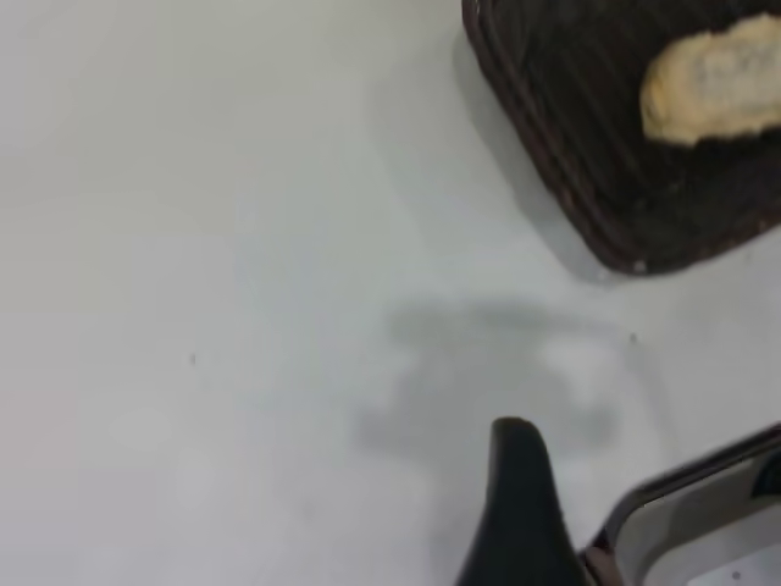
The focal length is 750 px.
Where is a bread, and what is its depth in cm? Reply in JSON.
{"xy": [714, 79], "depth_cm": 43.0}
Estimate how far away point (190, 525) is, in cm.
52.9
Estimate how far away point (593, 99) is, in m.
0.491
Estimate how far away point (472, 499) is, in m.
0.503
